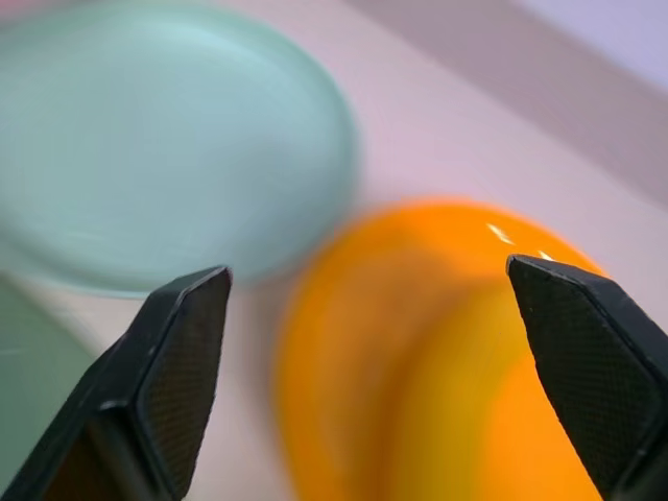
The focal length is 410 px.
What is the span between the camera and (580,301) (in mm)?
74

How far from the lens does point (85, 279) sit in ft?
0.546

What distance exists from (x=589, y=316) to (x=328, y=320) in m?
0.120

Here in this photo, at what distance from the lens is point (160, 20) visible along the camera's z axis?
0.250 meters

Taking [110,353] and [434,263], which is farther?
[434,263]

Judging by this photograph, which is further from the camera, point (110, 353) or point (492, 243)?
point (492, 243)

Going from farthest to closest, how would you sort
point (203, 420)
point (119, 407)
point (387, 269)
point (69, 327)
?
point (387, 269) > point (69, 327) > point (203, 420) > point (119, 407)

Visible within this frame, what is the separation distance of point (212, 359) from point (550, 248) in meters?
0.201

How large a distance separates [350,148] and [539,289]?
165 mm

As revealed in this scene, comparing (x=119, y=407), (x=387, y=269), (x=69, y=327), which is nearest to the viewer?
(x=119, y=407)

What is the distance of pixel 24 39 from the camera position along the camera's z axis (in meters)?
0.214

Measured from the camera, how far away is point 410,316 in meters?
0.193

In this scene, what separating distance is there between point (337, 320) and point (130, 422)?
0.129 meters

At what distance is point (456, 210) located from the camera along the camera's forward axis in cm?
22.1

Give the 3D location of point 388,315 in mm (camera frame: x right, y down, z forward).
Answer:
(28, 30, 190)

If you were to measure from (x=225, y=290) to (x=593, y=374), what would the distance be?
0.075 m

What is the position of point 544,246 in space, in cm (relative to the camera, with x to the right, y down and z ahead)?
(11.7, -0.2, 22.3)

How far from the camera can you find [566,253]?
0.727 ft

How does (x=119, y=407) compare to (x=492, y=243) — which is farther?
(x=492, y=243)

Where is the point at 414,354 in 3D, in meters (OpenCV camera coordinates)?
(0.038, 0.046, 0.183)

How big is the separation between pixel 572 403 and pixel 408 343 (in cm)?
11.0

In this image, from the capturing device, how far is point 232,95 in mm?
251

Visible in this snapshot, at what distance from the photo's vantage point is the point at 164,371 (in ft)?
0.207
